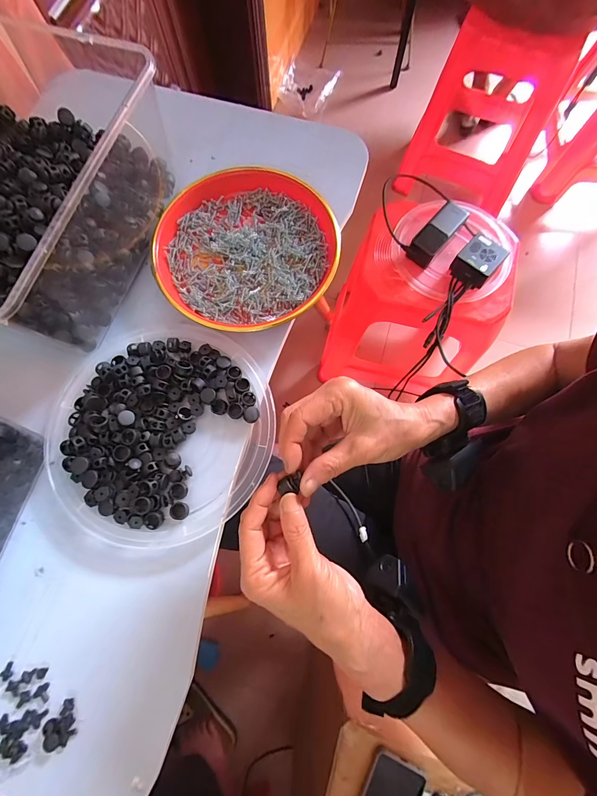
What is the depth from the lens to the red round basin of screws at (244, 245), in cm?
40.6
